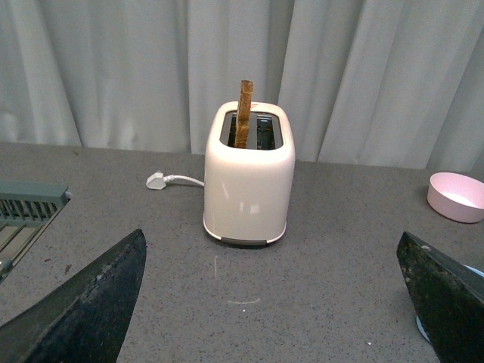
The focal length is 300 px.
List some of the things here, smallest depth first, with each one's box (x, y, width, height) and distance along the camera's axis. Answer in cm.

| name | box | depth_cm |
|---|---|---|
| bread slice | [234, 80, 19, 69] | 39.2 |
| white toaster | [203, 101, 92, 144] | 41.3 |
| green dish rack | [0, 181, 69, 102] | 58.4 |
| white power plug | [146, 172, 20, 18] | 58.9 |
| pink bowl | [427, 172, 57, 51] | 62.5 |

